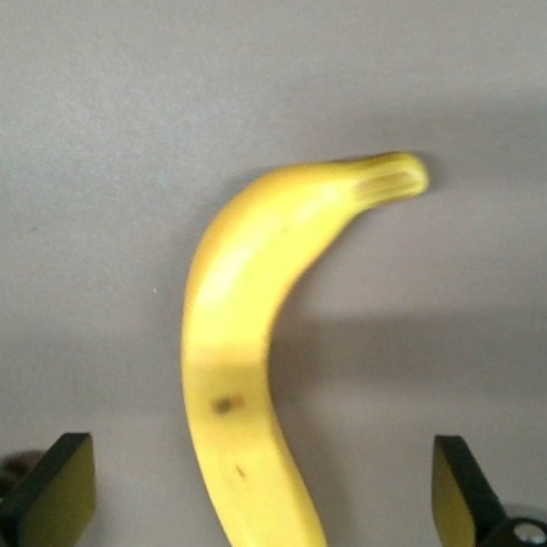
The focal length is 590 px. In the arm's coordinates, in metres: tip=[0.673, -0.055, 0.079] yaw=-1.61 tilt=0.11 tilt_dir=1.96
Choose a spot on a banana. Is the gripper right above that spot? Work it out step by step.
Banana: at (251, 362)
Spot straight below the gripper: (294, 365)
Error right in the picture ~ -0.012 m
Error up in the picture ~ 0.014 m
Picture right, in the arm's axes = (cos(yaw), sin(yaw)) = (cos(-1.61), sin(-1.61)) = (-0.039, -0.999)
Picture up, in the arm's axes = (-sin(yaw), cos(yaw)) = (0.999, -0.039)
Move = error right * picture right + error up * picture up = -0.012 * (-0.039, -0.999) + 0.014 * (0.999, -0.039) = (0.014, 0.011) m
Target = tip + move = (0.673, -0.055) + (0.014, 0.011) = (0.687, -0.044) m
Distance to move = sqrt(0.014**2 + 0.011**2) = 0.018 m
Lined up (within 0.02 m)? 0.018 < 0.02, so yes
